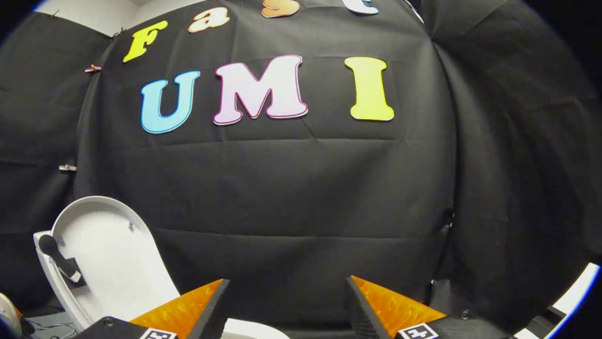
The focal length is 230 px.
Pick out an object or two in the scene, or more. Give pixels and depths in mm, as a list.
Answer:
- toilet lid (103,257): 353 mm

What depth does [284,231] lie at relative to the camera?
0.730 meters

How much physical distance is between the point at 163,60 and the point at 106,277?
1169 millimetres

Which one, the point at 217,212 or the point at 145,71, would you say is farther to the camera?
the point at 145,71

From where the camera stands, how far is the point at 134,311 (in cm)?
35.6

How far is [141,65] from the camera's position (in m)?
0.954

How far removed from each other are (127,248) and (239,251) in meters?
0.393

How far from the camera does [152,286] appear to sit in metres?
0.461

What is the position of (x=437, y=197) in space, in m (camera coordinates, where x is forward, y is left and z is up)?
(0.679, -0.468, -0.099)

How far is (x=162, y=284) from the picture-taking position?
47.6 centimetres

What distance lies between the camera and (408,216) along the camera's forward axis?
685 millimetres

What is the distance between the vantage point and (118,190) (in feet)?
2.757

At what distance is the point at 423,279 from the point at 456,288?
14.3cm

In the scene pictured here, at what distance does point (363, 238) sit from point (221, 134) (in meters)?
0.653

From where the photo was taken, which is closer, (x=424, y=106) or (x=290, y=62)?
(x=424, y=106)

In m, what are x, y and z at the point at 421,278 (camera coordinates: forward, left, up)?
(0.647, -0.440, -0.429)

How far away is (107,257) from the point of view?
36.3 cm
